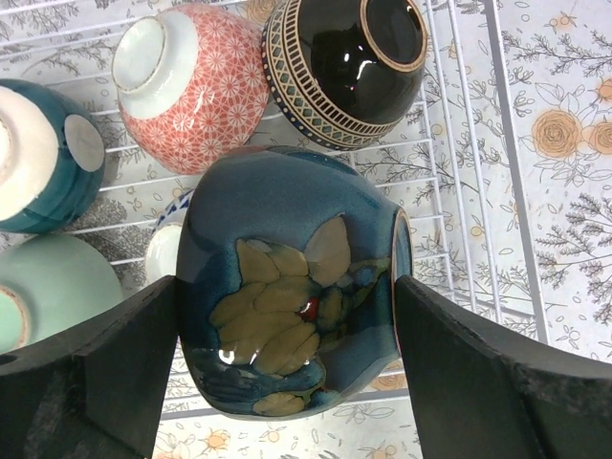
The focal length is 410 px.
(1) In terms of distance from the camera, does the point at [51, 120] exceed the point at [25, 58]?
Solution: No.
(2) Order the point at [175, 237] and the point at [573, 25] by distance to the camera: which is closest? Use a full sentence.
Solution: Between the point at [175, 237] and the point at [573, 25], the one more in the foreground is the point at [175, 237].
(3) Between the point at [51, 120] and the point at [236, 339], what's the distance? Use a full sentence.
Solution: The straight-line distance between the point at [51, 120] and the point at [236, 339] is 232mm.
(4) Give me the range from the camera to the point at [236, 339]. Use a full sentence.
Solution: In camera coordinates, the point at [236, 339] has a depth of 131mm.
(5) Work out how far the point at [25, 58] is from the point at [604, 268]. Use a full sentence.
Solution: The distance of the point at [25, 58] from the point at [604, 268] is about 519mm.
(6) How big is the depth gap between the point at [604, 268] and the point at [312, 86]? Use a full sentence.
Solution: Compared with the point at [312, 86], the point at [604, 268] is farther from the lens by 105mm.
